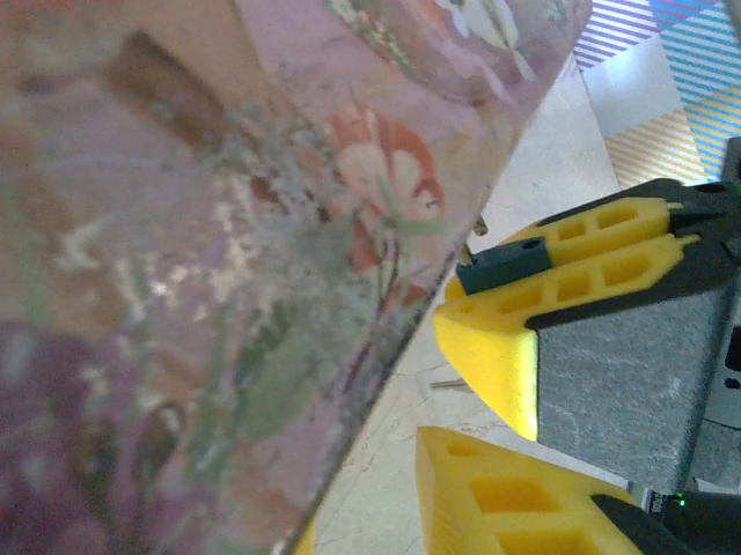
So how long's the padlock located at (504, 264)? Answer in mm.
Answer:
approximately 23 mm
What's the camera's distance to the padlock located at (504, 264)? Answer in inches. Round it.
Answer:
approximately 5 in
